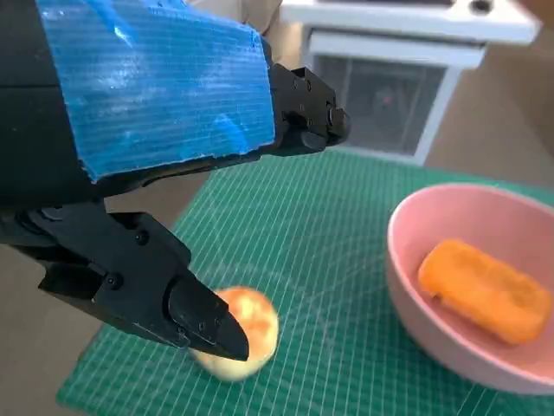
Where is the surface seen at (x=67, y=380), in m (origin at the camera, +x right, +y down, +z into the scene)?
(-0.177, 0.144, 0.284)

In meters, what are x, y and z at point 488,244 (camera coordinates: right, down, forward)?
(0.217, 0.035, 0.344)

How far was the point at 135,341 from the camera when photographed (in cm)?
30.9

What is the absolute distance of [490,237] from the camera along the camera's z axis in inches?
13.47

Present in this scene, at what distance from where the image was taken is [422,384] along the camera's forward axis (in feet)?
0.960

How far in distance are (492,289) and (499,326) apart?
0.097 ft

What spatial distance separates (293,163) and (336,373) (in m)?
0.307

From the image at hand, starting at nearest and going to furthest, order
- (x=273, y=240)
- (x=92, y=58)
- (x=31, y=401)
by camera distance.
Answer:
(x=92, y=58) < (x=31, y=401) < (x=273, y=240)

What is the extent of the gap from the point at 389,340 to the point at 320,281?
8.9cm

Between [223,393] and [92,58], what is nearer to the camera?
[92,58]

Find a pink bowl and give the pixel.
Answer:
[434, 312]

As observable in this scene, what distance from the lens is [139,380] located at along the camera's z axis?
0.938 ft

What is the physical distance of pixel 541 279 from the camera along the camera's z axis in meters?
0.314

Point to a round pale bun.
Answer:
(261, 328)

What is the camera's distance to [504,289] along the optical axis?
279mm

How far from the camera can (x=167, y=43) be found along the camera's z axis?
62 mm

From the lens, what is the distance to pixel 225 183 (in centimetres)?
47.5

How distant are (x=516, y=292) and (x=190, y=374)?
281mm

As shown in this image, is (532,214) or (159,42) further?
(532,214)

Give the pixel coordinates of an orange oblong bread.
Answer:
(483, 290)
